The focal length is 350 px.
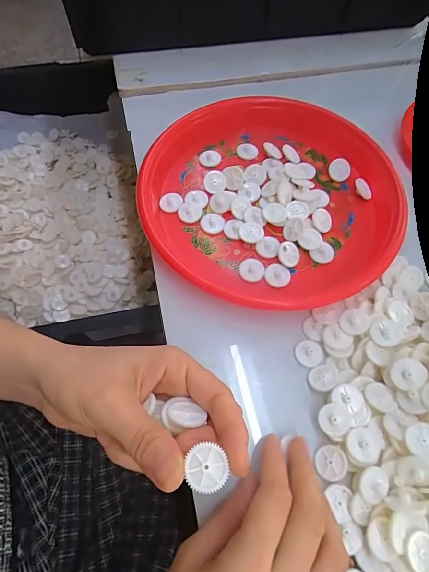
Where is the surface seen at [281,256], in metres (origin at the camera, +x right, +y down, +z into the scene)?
(0.058, -0.025, 0.301)

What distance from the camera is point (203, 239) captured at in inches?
12.44

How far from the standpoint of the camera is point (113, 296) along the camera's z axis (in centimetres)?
47.0

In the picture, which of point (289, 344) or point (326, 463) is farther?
point (289, 344)

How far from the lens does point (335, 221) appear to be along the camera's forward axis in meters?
0.329

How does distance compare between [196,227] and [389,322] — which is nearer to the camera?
[389,322]

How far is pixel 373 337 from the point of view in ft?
0.864

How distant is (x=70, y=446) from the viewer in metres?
0.317

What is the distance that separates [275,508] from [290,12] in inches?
20.91

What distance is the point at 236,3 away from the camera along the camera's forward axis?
1.291 ft

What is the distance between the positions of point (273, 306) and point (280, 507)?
0.130 metres

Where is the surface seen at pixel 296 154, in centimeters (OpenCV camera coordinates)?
(8.5, -13.6, 36.2)

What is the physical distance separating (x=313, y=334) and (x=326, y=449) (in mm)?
83

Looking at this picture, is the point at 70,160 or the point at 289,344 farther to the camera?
the point at 70,160

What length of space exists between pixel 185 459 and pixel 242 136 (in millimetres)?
320

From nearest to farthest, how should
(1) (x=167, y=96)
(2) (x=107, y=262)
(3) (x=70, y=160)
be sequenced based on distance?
(1) (x=167, y=96) < (2) (x=107, y=262) < (3) (x=70, y=160)

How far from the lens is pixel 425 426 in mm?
223

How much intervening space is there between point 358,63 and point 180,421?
0.483 metres

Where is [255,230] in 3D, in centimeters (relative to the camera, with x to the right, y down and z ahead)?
(3.7, -5.0, 31.5)

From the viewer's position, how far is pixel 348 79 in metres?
0.438

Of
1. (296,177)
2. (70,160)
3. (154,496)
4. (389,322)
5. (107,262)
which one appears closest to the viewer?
(389,322)

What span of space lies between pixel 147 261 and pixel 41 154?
30.4 cm

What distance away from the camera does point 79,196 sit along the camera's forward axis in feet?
1.868
